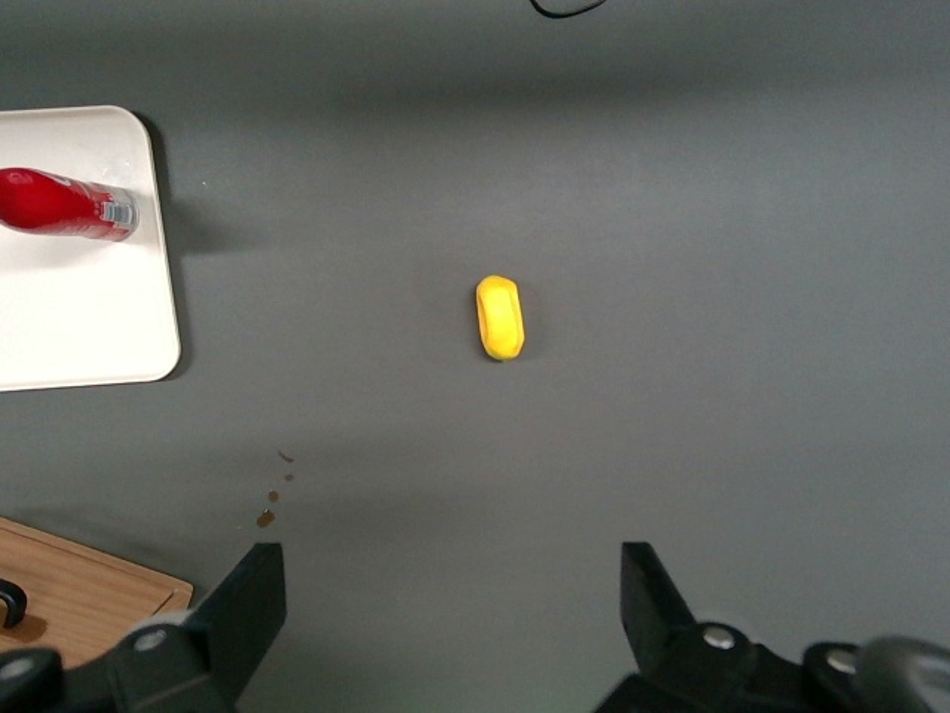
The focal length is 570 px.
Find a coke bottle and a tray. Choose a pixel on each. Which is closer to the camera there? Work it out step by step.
Coke bottle: pixel (60, 205), depth: about 45.7 cm
Tray: pixel (83, 320), depth: about 57.6 cm
Comparison: 45.7 < 57.6
Answer: coke bottle
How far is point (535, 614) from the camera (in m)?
0.64
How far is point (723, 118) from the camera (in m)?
0.57
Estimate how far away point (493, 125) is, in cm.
56.1
